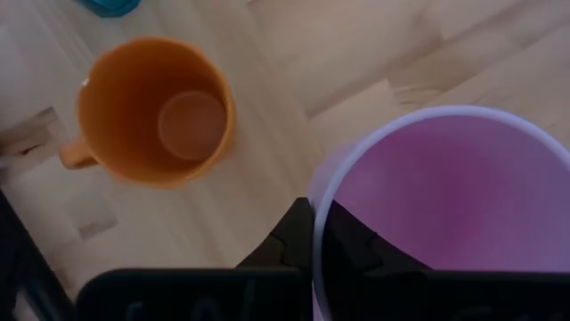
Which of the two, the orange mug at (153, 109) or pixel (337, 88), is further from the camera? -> pixel (337, 88)
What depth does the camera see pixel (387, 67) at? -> roughly 31.6 centimetres
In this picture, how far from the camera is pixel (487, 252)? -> roughly 12.0 centimetres
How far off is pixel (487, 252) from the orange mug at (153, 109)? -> roughly 25.0 centimetres
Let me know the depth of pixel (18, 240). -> roughly 28.0 centimetres
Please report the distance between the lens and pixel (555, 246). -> roughly 9.9 centimetres
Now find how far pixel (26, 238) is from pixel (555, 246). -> roughly 40.4 centimetres
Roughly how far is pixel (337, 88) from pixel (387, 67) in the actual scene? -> roughly 6.1 centimetres
